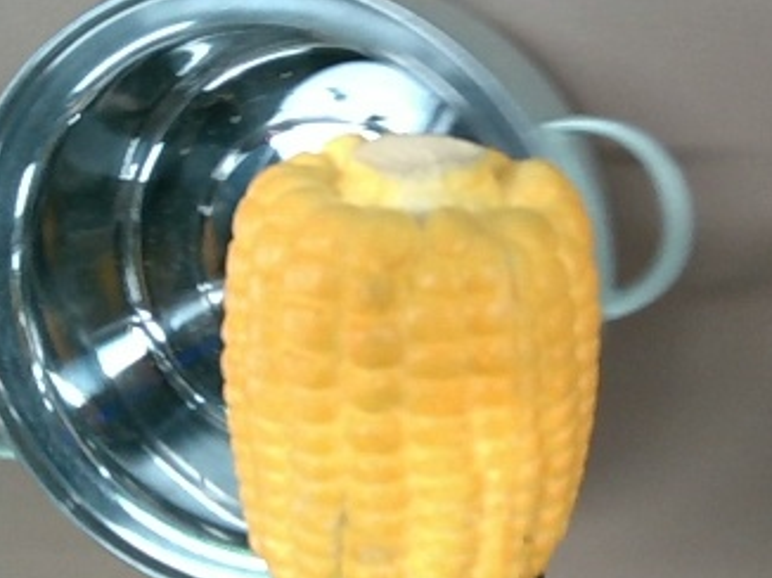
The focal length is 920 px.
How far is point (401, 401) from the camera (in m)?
0.109
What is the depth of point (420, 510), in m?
0.115
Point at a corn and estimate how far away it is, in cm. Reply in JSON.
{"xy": [413, 325], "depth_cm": 10.8}
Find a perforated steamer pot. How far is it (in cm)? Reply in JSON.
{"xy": [228, 65], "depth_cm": 37.0}
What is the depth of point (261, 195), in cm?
11.9
